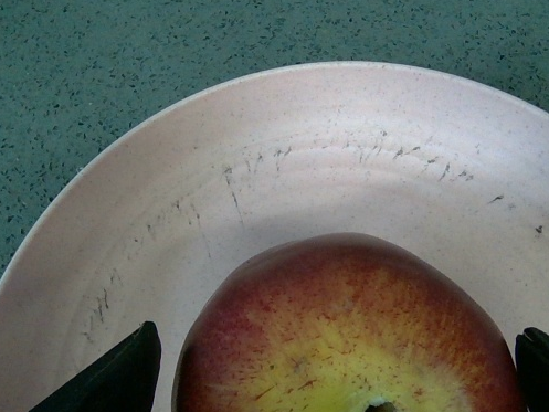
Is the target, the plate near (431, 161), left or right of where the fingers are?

right

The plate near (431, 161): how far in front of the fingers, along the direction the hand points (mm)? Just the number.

88

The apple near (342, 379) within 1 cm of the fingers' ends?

no

